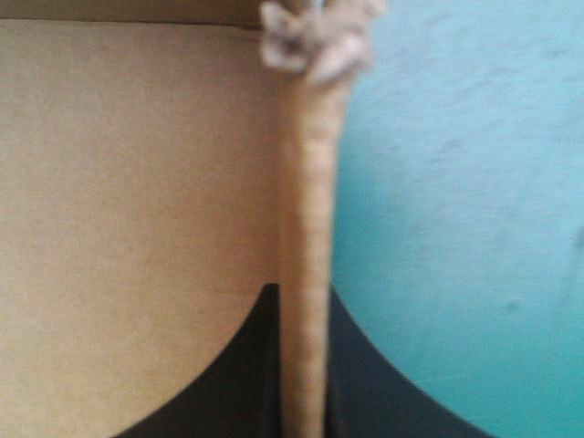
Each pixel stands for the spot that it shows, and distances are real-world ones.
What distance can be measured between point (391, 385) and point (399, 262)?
0.405 ft

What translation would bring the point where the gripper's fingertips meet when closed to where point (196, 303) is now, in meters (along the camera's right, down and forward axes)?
(-0.034, 0.005, 0.036)

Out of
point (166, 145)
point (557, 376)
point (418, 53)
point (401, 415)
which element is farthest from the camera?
point (557, 376)

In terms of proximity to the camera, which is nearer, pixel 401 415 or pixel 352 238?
pixel 401 415

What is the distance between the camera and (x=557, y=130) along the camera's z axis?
17.8cm

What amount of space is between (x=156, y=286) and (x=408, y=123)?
11.5 centimetres

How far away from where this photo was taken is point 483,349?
0.646ft

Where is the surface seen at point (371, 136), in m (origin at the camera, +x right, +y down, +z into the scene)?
(0.033, -0.025, 0.184)

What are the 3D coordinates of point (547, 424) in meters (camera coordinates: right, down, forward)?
(0.114, 0.101, 0.201)

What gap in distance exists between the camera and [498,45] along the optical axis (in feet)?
0.57

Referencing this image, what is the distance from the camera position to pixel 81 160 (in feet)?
0.49

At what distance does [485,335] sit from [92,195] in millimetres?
168

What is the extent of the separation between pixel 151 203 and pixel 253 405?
0.320ft

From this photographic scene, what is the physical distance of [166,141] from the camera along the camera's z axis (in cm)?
14.6

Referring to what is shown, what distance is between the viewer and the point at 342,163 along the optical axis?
7.38 inches

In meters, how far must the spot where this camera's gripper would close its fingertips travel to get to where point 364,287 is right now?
0.08

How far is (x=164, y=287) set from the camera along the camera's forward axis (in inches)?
6.20

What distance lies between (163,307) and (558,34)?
177 mm

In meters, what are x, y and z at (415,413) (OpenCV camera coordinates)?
(0.018, 0.031, 0.065)

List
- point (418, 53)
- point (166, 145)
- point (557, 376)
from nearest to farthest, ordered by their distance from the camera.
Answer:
point (166, 145) → point (418, 53) → point (557, 376)

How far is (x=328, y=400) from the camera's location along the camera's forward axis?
0.234ft

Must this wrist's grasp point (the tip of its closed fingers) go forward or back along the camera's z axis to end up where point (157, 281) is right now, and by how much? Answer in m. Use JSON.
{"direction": "forward", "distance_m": 0.035}

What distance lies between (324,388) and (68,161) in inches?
4.58

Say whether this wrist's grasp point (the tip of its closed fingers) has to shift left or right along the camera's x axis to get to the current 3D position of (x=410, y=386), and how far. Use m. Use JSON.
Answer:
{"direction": "right", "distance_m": 0.018}

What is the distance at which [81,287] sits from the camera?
0.525 ft

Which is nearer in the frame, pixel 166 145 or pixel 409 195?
pixel 166 145

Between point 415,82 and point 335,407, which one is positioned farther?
point 415,82
